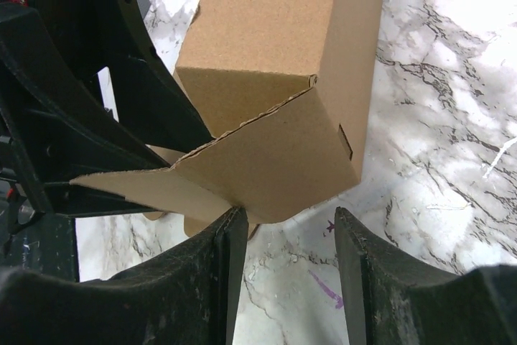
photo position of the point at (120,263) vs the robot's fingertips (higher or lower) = lower
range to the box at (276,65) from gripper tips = 7.5 cm
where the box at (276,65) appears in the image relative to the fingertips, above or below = above
